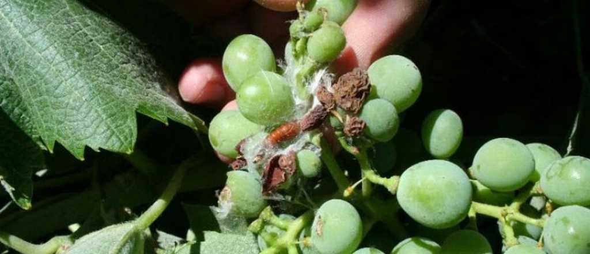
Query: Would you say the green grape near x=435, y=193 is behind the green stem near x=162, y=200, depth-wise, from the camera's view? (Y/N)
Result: N
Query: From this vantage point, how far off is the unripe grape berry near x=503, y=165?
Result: 10.4 inches
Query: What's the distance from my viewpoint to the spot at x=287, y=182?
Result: 10.4 inches
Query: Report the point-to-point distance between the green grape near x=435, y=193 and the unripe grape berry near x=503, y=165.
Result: 0.8 inches
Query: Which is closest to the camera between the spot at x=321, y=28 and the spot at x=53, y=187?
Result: the spot at x=321, y=28
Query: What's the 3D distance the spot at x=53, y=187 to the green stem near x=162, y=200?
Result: 1.7 inches
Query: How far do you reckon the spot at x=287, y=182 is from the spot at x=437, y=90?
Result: 3.8 inches
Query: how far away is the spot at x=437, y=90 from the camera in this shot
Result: 13.7 inches
